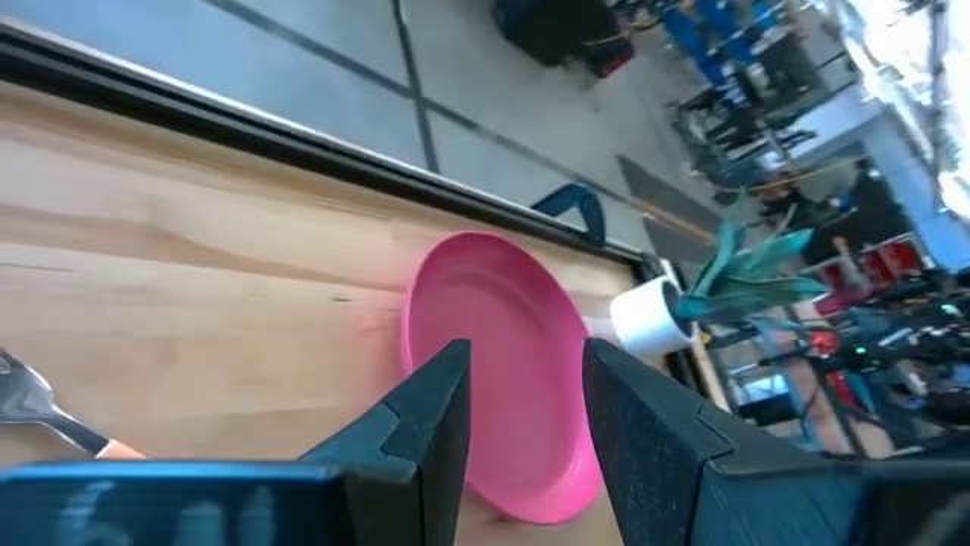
- Along the gripper's pointing direction, would the pink plate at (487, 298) lie beyond a 15 centimeters advance? Write 1 for yes and 0 for no.
= 1
- My fingers vs the pink plate: how far apart, left to right? Give it in cm.
= left 1.3
